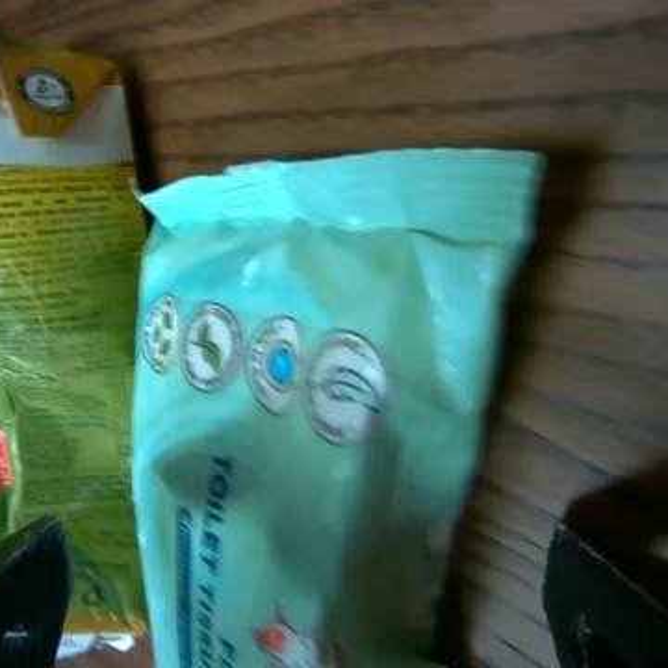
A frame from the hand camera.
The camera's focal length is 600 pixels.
The pale green packet sits 9cm from the camera.
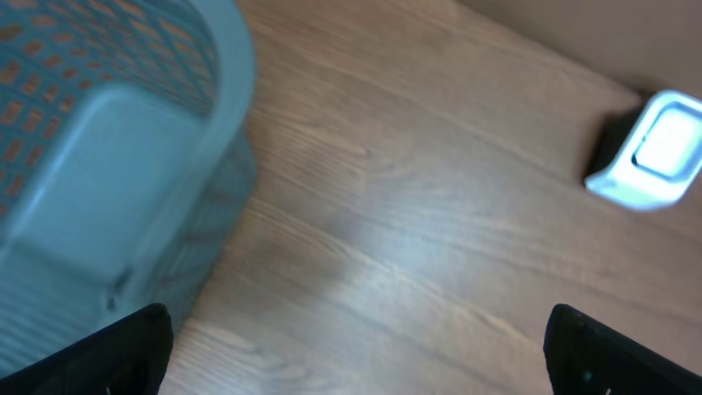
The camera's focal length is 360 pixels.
The blue-grey basket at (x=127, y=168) sits 44cm from the camera.
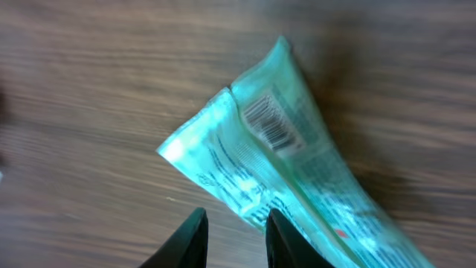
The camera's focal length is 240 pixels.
The packet at (x=253, y=150) sits 13cm from the camera.
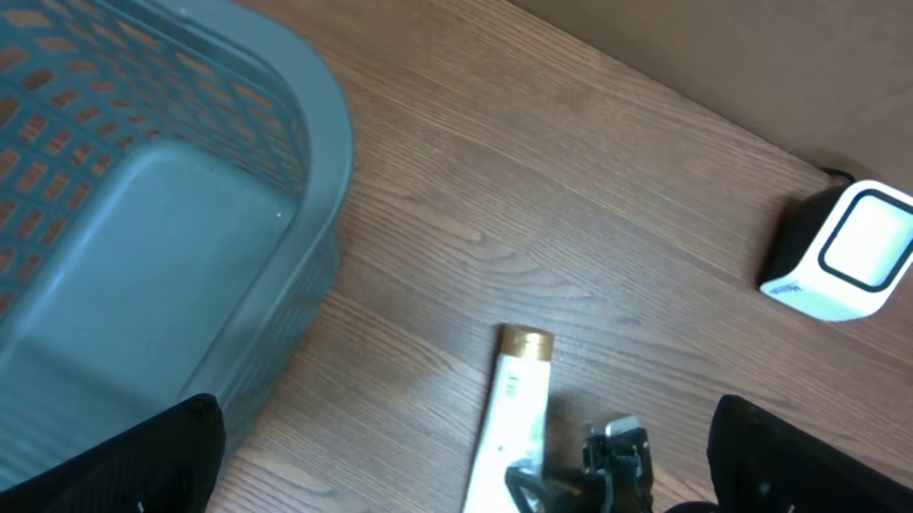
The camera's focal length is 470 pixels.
The white tube sits 42cm from the camera.
